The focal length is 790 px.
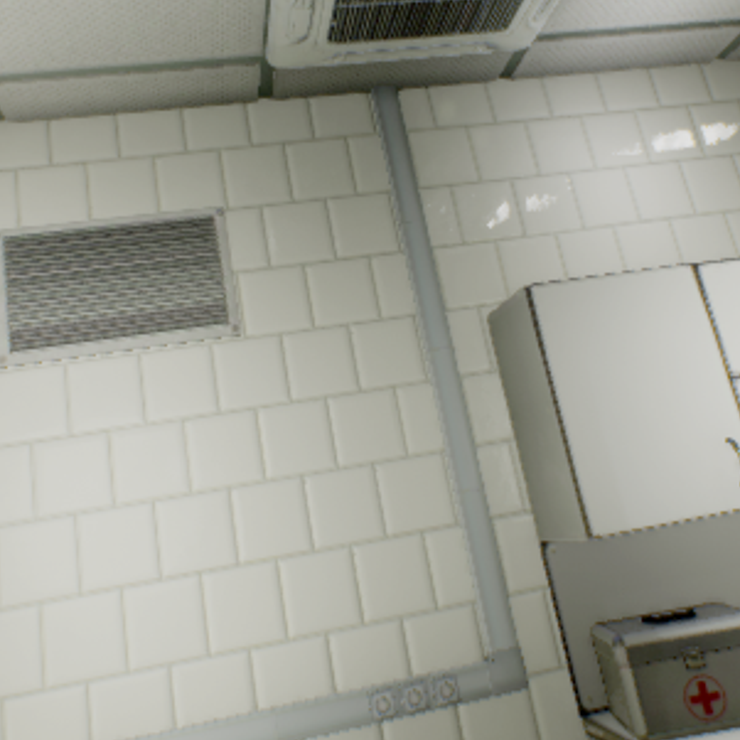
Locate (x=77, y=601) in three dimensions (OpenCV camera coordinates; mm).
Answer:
(-930, 708, 2565)

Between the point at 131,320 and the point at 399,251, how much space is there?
1.02 meters

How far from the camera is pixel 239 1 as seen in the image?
2341 mm

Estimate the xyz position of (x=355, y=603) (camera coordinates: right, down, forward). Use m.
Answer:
(-0.06, 0.74, 2.71)

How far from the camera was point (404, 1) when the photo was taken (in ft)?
7.86

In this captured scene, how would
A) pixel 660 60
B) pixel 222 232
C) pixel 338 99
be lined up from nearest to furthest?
pixel 222 232 < pixel 338 99 < pixel 660 60

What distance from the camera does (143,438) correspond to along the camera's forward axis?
8.81 ft

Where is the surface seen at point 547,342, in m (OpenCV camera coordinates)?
(0.56, -0.10, 2.55)

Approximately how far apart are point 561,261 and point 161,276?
153 cm

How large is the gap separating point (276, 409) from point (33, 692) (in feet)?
3.69

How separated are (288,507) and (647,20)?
2260 millimetres

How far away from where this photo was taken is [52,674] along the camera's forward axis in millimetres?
2518

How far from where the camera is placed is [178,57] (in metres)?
2.58

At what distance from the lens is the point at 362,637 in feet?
8.86

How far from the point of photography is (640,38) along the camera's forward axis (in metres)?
3.05

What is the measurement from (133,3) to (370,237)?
1180mm

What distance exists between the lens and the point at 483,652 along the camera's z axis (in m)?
2.76

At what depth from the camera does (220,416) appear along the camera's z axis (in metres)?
2.74

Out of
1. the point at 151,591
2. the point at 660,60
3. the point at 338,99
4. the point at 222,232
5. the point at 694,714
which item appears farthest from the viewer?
the point at 660,60

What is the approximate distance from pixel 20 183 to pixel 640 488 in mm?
2356

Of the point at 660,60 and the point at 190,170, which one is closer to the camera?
the point at 190,170

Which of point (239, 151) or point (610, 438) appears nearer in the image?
point (610, 438)
